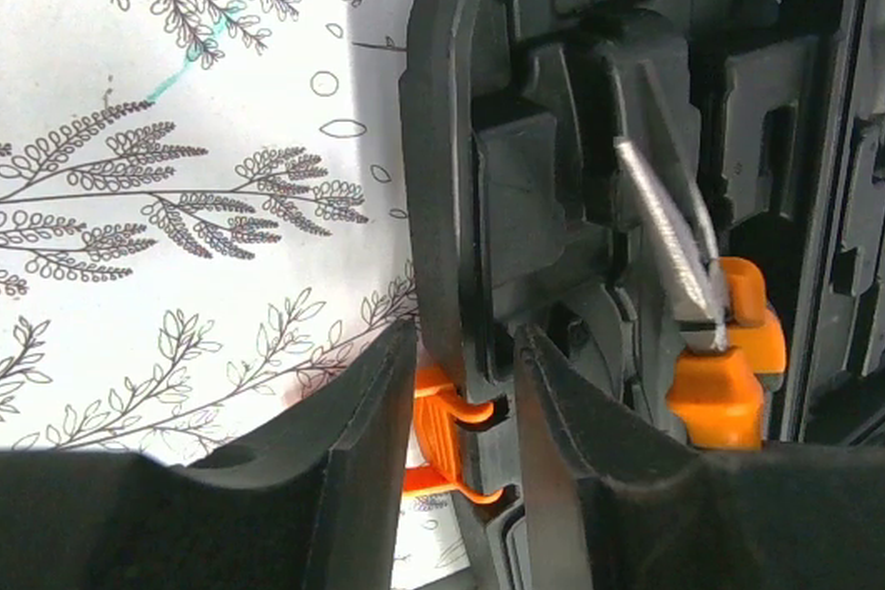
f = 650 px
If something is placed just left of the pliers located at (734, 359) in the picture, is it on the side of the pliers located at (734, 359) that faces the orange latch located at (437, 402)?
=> Yes.
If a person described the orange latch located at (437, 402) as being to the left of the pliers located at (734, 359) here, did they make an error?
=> No.
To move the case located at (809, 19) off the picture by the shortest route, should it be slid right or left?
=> Right.
